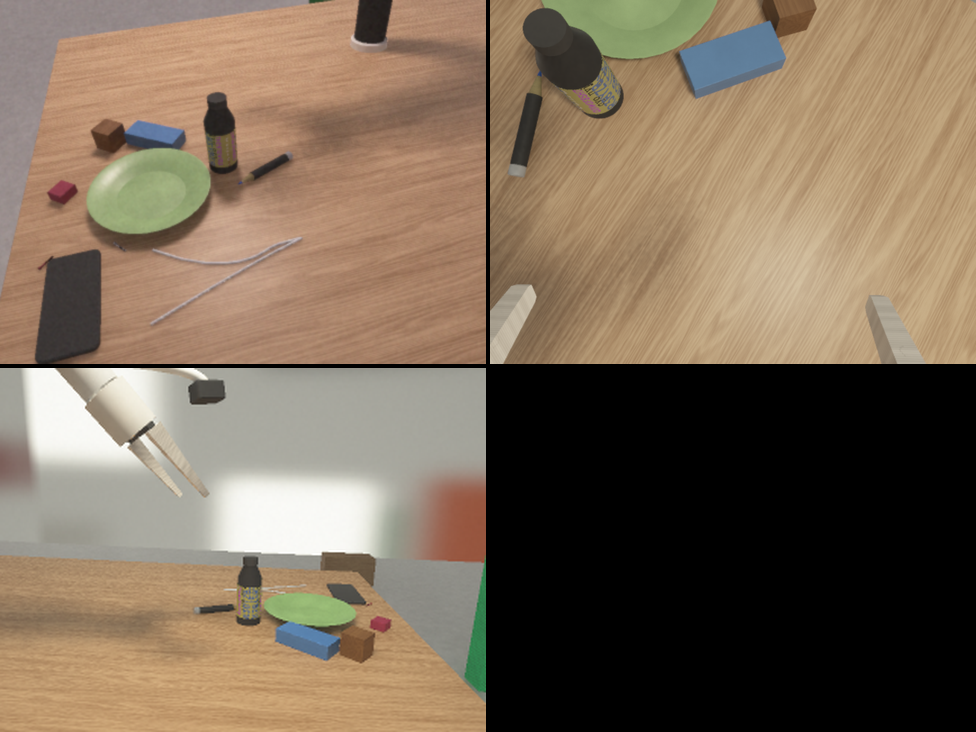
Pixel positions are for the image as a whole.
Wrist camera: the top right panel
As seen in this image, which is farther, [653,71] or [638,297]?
[653,71]

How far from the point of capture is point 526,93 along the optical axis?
386mm

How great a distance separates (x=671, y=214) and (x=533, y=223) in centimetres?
13.8

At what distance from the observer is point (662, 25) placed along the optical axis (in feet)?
1.311

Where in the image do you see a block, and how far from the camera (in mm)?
(788, 15), 373 mm

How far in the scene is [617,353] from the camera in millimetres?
357

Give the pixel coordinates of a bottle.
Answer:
(573,63)

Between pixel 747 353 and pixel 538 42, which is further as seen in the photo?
pixel 747 353

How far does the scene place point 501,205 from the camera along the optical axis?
36.9 centimetres

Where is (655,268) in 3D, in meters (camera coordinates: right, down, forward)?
(-0.079, 0.088, 0.370)

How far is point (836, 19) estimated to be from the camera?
16.54 inches

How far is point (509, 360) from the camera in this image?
350mm

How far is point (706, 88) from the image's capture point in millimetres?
378

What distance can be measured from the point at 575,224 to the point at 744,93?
0.224 meters

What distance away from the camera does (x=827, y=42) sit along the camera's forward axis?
0.415 m

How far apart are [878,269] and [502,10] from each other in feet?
1.604

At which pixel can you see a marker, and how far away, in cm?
(526, 130), 36.7 cm

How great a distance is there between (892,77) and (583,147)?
0.347 metres

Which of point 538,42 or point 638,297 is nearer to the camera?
point 538,42

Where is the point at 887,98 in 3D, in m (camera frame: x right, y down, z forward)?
(0.173, -0.094, 0.411)
